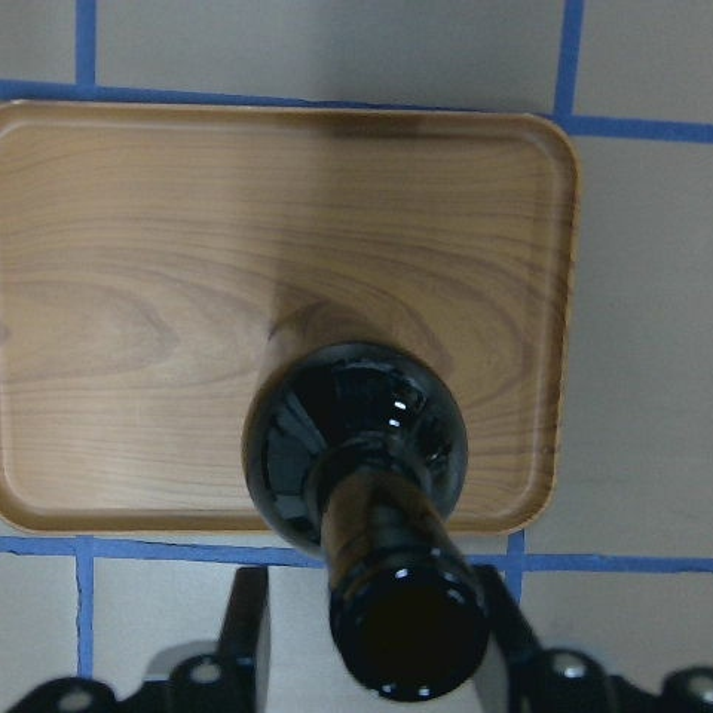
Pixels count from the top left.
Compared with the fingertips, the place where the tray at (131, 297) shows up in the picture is higher.
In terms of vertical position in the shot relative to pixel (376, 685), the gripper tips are further up.
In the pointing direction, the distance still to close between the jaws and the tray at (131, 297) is 20.6 cm.
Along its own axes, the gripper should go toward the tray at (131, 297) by 10.6 cm to the left and 6.8 cm up.
